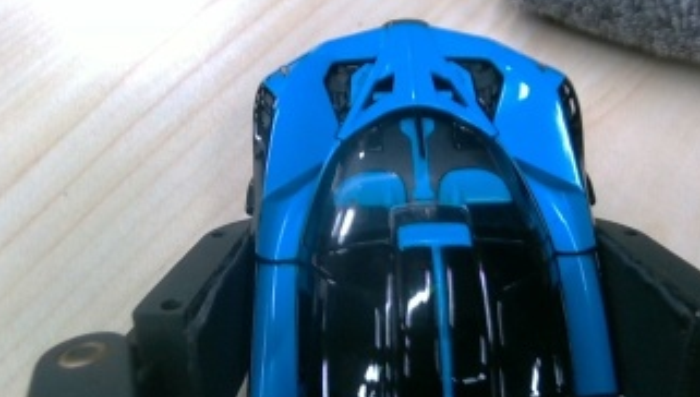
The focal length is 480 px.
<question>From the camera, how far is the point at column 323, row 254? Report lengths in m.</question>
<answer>0.077 metres</answer>
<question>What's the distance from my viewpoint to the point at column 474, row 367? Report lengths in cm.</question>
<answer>6.7 centimetres</answer>
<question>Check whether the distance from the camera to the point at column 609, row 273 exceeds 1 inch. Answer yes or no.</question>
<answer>Yes</answer>
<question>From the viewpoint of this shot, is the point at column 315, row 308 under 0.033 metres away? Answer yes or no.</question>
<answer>No</answer>
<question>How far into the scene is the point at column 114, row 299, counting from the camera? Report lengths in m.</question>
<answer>0.108 metres</answer>
